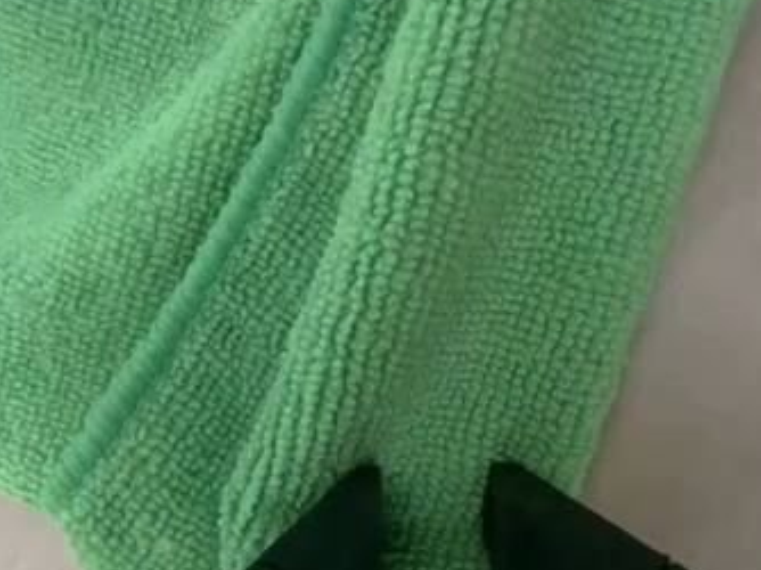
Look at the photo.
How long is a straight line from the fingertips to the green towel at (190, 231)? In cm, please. 5.7
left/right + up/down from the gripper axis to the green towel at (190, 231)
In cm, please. left 3.7; up 3.8
